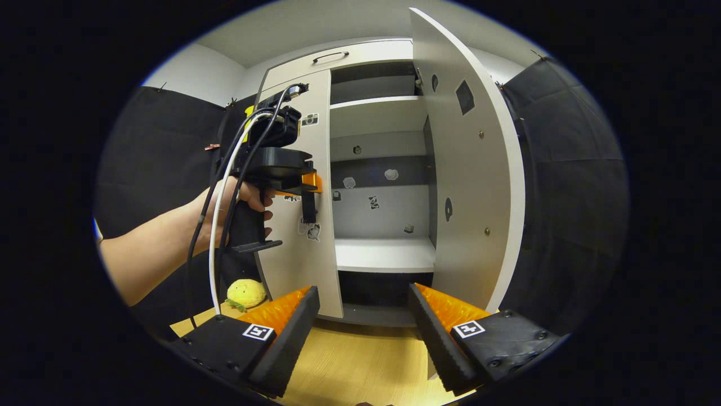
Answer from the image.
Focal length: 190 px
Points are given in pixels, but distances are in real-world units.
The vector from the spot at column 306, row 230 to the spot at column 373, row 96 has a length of 601mm.
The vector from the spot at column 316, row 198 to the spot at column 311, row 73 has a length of 420mm.
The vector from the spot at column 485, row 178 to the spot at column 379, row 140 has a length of 539mm.
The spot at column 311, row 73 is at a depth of 369mm.
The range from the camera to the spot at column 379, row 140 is 608mm.
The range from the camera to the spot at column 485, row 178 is 130mm.
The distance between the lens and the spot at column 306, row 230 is 392mm.
